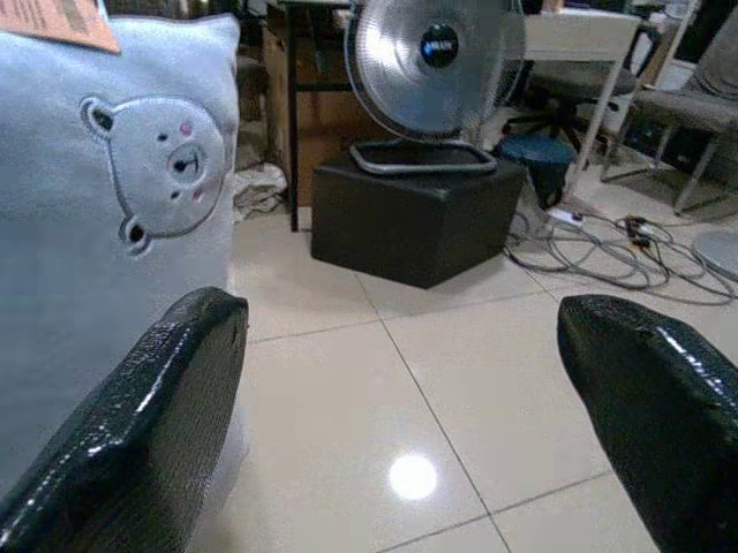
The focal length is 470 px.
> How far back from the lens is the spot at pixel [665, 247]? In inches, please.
57.4 inches
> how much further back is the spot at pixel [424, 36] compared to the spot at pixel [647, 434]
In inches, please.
38.7 inches
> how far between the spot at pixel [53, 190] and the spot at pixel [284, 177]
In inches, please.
49.7 inches
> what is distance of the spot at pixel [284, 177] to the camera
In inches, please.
58.7 inches
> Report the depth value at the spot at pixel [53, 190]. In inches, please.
10.2 inches
